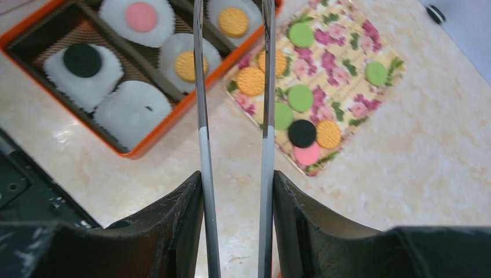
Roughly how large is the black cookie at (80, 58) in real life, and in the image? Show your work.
True size ≈ 5.0 cm
Edge pixels: (65, 51), (99, 68)
Apparent size = √((99 - 65)² + (68 - 51)²) = 38 px
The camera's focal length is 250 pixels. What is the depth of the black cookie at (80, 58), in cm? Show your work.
Distance from the camera = focal length · true size / apparent size = 250 · 5.0 / 38 = 32.9 cm
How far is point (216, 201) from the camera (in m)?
0.369
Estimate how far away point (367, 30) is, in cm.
46.3
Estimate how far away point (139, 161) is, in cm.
35.3
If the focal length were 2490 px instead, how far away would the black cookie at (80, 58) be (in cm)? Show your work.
Distance from the camera = focal length · true size / apparent size = 2490 · 5.0 / 38 = 327.6 cm
